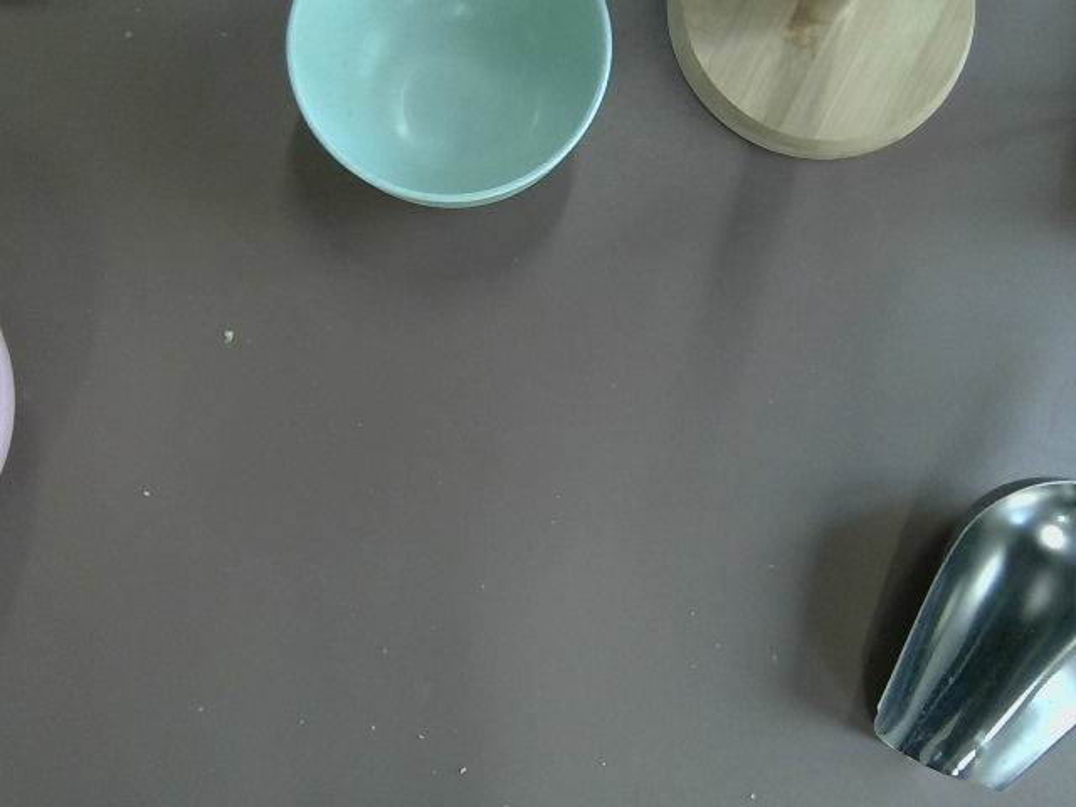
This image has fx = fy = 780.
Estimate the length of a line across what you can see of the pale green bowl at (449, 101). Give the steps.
Physical size ≈ 12.3 cm
Edges: (298, 103), (599, 103)
Apparent size = 599 − 298 = 301 px
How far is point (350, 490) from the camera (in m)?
0.364
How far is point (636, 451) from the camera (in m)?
0.368
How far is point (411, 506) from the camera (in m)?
0.364
